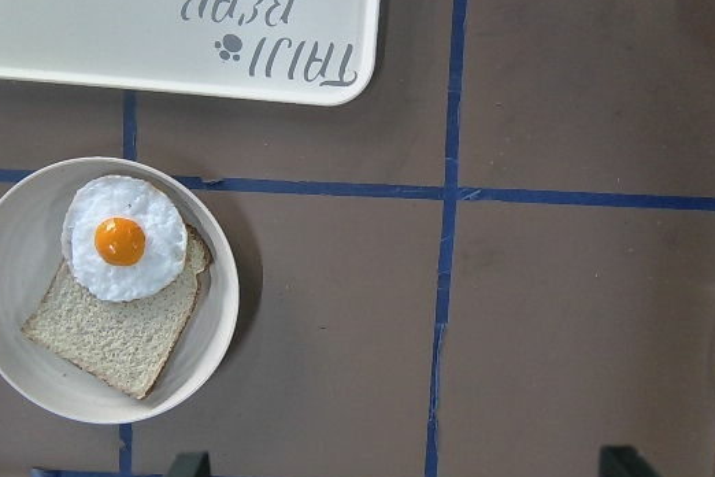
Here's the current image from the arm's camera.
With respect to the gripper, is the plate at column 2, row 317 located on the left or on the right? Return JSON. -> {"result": "left"}
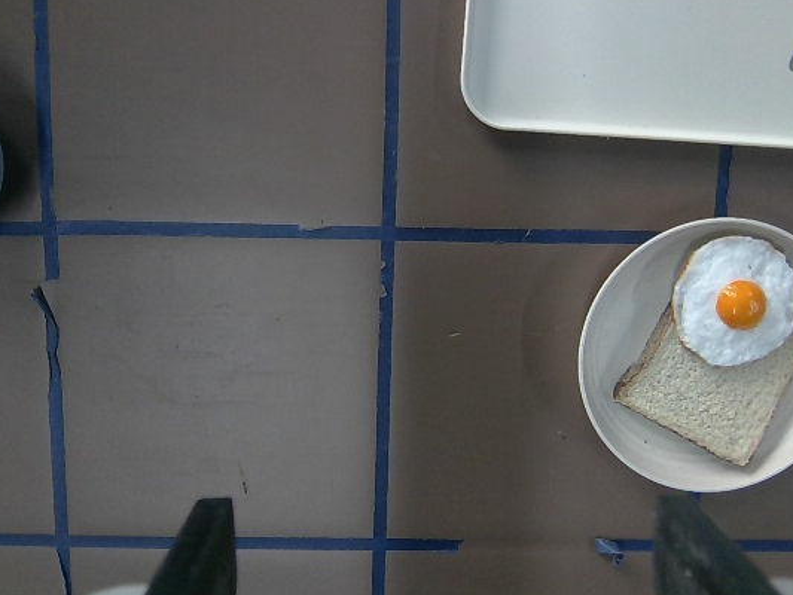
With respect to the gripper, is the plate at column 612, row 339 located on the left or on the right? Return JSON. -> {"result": "right"}
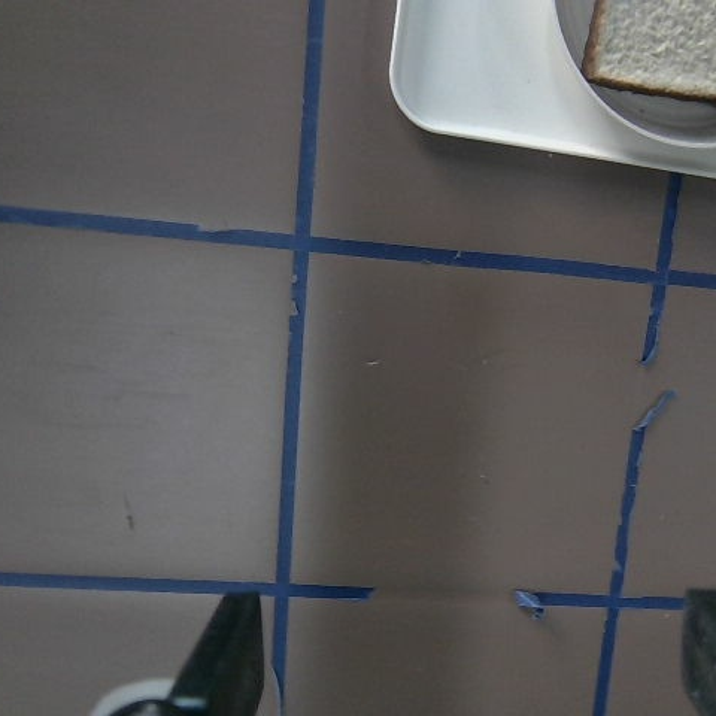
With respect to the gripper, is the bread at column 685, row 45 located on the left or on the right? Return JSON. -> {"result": "right"}
